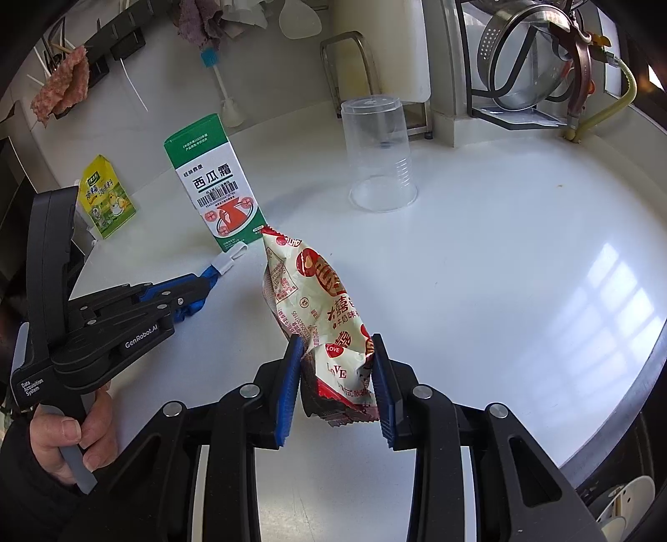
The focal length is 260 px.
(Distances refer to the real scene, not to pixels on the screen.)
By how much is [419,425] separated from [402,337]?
0.086 metres

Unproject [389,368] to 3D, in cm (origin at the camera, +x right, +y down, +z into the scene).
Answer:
(2.0, 3.0, 8.8)

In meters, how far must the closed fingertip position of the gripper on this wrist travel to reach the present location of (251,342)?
0.072

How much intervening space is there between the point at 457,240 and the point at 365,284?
0.083 m

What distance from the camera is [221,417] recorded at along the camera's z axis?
61 millimetres

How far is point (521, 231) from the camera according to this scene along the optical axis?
0.571 ft

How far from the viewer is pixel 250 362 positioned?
16.0 cm

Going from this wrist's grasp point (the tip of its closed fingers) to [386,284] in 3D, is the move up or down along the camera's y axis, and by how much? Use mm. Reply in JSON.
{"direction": "up", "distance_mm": 37}

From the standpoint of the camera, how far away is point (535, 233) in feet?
0.554

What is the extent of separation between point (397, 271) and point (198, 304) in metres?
0.164

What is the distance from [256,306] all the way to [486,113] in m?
0.338

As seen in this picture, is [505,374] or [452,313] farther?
[452,313]

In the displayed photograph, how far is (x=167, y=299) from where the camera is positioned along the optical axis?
15.0 cm

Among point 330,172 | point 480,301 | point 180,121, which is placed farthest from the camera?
point 180,121

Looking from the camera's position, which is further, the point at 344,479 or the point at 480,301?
the point at 480,301

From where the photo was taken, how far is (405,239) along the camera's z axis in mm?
196

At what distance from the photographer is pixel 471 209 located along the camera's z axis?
0.201 m

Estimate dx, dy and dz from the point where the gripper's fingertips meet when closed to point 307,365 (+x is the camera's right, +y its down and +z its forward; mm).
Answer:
(-12, -4, -31)

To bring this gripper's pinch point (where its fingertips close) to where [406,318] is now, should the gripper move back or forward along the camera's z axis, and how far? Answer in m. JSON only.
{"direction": "forward", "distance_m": 0.026}

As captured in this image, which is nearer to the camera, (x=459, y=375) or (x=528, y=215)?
(x=459, y=375)

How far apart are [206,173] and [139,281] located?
188 millimetres

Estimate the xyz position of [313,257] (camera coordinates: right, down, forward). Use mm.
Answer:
(-12, -15, 138)

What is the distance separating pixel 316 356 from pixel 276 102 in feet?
1.632

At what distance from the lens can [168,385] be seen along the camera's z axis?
0.522ft

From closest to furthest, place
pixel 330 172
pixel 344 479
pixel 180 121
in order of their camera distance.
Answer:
pixel 344 479
pixel 330 172
pixel 180 121

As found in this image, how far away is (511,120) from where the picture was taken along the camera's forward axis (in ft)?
0.672

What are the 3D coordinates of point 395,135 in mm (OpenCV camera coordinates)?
(49, -119, 176)
